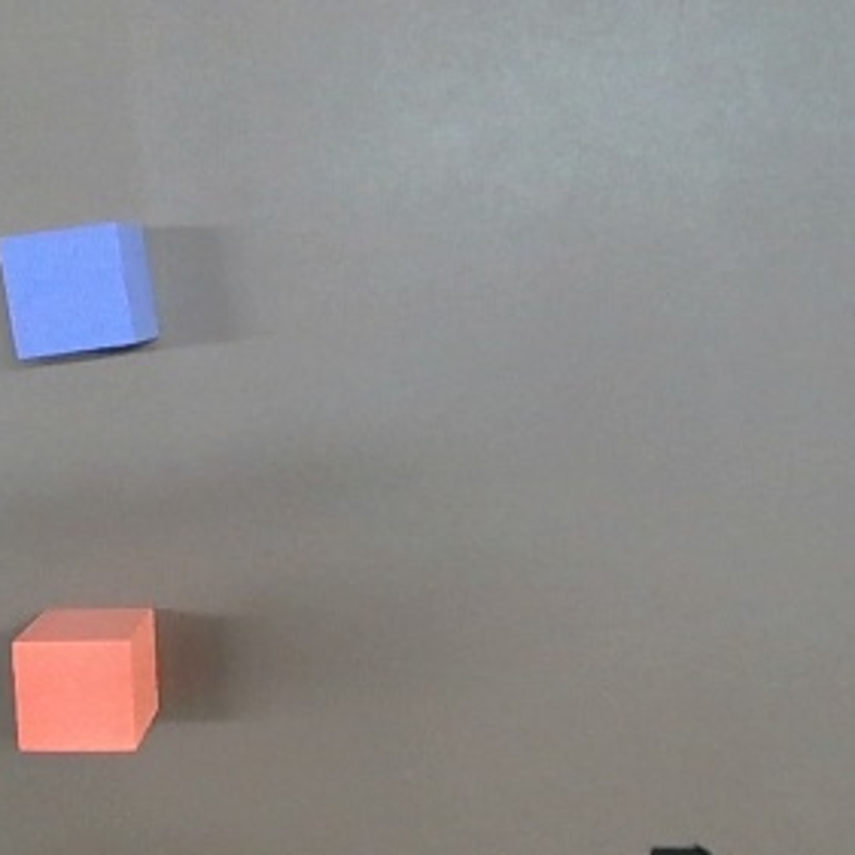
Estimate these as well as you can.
Input: If I poke the orange block at column 86, row 664 on its left side, will it slide toward the centre of the photo? Answer in JSON.
Output: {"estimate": "yes"}
Input: Gust hitting the blue block at column 74, row 284 on its centre-facing side: would it move right or left in the photo? Answer in JSON.
Output: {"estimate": "left"}
